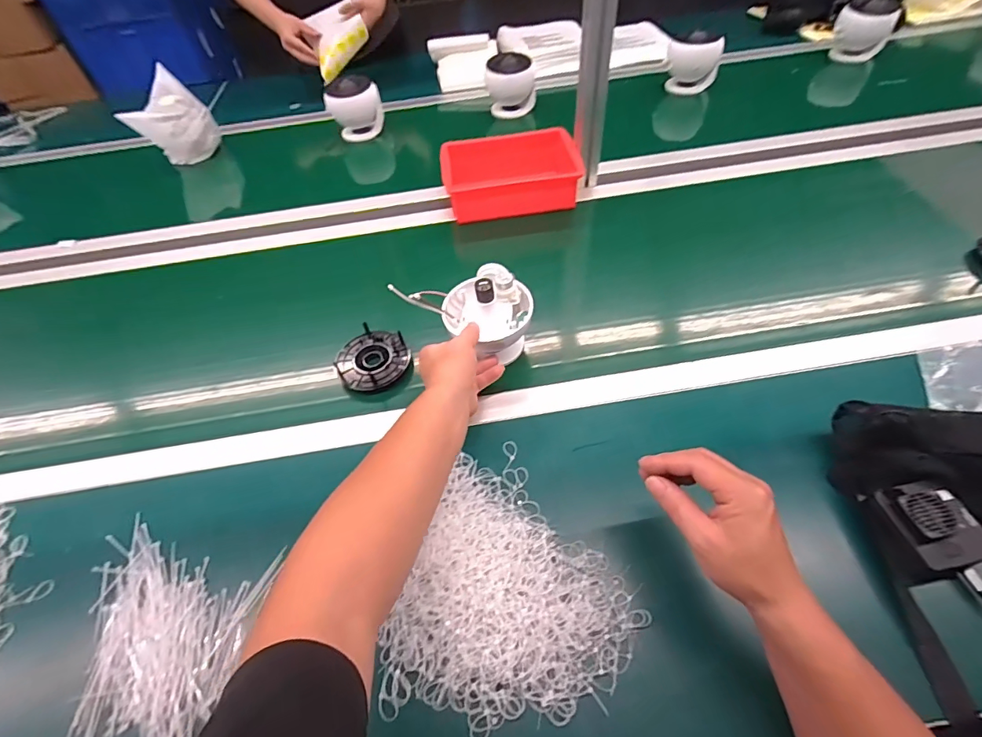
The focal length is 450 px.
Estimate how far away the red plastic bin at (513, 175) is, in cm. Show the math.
Opposite edges: (442, 184), (584, 164)
Physical size ≈ 26.5 cm
Size in pixels = √((584 - 442)² + (184 - 164)²) = 143 px
Distance = focal length · physical size / size in pixels = 450 · 26.5 / 143 = 83.4 cm
